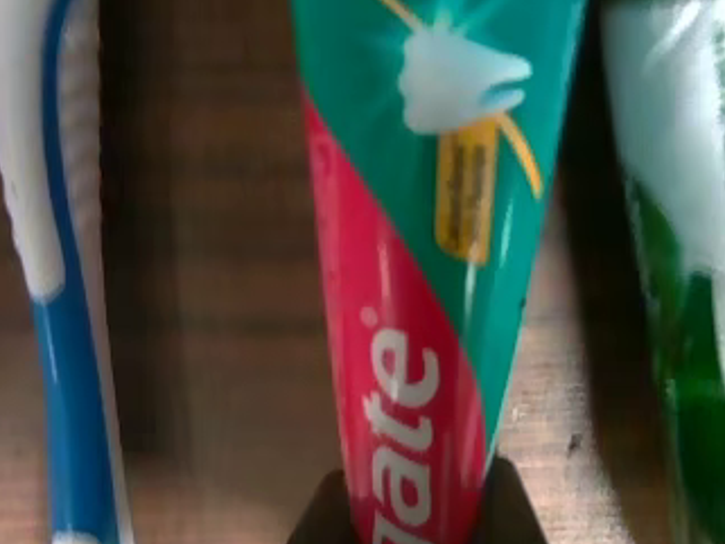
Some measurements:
Input: Looking at this photo, what's the depth of pixel (118, 314)?
Output: ~9.1 centimeters
Input: What distance separates pixel (403, 197) from pixel (493, 303)?
Output: ~1.3 centimeters
Input: how far away is pixel (493, 303) from the camera in this shot
Output: ~6.6 centimeters
